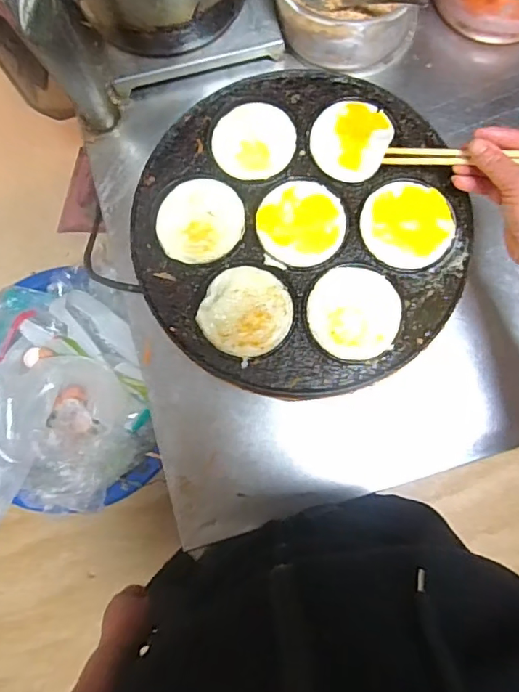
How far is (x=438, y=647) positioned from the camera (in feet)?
0.798

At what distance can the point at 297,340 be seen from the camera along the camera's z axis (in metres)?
0.478

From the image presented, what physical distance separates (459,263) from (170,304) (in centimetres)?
27.3

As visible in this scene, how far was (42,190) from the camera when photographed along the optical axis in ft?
4.716

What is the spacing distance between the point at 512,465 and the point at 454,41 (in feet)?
3.187

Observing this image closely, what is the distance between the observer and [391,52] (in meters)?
0.597

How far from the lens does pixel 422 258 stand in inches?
19.03

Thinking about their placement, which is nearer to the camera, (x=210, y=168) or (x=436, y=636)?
(x=436, y=636)

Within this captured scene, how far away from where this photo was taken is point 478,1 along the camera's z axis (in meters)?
0.566

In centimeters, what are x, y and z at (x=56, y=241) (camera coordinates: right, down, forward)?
(-55.2, -28.9, 144.1)

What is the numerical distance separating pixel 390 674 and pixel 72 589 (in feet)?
4.286

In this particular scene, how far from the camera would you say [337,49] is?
0.569m

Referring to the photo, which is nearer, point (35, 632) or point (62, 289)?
point (62, 289)

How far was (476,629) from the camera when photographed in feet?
0.819

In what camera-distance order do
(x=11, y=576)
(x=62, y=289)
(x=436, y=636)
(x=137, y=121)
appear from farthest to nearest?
(x=11, y=576) > (x=62, y=289) > (x=137, y=121) > (x=436, y=636)

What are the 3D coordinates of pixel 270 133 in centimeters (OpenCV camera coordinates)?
(1.1, -21.3, 50.7)

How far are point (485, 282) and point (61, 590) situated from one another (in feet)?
4.155

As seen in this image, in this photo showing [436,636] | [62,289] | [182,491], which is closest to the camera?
[436,636]

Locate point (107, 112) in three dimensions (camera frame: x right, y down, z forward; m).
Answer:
(-0.179, -0.275, 0.607)

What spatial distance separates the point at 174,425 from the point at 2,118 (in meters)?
1.267

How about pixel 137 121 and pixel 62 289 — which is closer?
pixel 137 121

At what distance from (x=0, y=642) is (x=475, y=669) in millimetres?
1457

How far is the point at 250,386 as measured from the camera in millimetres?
479
